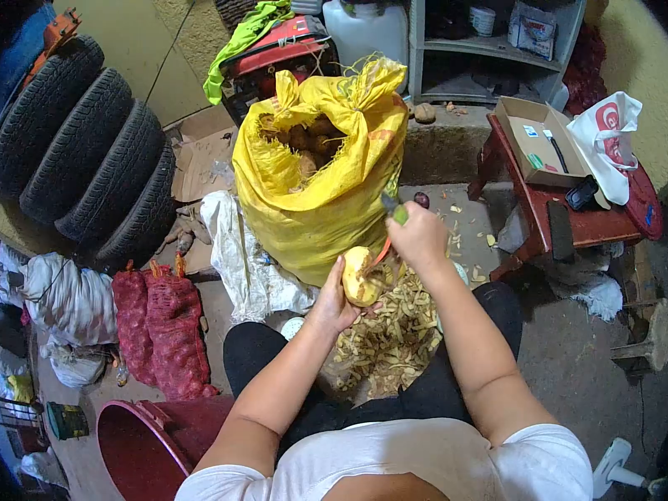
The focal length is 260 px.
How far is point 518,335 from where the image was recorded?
28.92 inches

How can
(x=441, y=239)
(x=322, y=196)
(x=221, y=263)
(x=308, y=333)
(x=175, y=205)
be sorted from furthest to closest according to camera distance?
1. (x=175, y=205)
2. (x=221, y=263)
3. (x=322, y=196)
4. (x=308, y=333)
5. (x=441, y=239)

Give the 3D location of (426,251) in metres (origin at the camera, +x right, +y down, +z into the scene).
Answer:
(0.123, 0.001, 0.328)

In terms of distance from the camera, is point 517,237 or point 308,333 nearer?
point 308,333

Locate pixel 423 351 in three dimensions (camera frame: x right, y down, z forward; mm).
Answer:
(297, 335, 772)

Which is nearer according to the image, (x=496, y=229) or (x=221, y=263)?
(x=221, y=263)

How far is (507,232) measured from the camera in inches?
31.56

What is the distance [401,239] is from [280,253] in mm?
392

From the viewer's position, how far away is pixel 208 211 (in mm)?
748

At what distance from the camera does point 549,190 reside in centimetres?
46.9

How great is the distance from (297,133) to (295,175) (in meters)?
0.161

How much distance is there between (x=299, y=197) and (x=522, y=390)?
0.525 m

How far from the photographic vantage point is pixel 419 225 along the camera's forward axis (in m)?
0.334

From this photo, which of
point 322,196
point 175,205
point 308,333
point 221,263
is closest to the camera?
point 308,333

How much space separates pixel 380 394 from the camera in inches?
29.58

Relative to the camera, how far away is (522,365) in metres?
0.684

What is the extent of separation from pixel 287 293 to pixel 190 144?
0.982 m

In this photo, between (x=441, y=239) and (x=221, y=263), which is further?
(x=221, y=263)

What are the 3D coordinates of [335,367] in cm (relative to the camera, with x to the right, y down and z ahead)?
(0.2, 39.9, 81.7)

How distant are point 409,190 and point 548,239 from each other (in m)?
0.621

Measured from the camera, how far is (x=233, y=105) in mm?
632

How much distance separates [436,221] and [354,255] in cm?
13.8

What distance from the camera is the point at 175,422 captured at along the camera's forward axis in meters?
0.386
